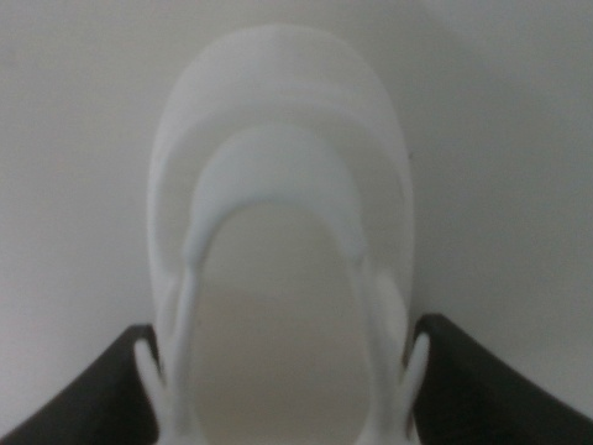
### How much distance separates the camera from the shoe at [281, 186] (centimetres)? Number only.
11

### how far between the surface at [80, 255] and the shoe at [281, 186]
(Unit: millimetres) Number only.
48

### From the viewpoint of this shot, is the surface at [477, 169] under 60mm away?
No.

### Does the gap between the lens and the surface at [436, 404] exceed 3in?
Yes.

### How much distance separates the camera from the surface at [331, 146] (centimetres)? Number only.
11

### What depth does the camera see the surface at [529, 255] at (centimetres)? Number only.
12

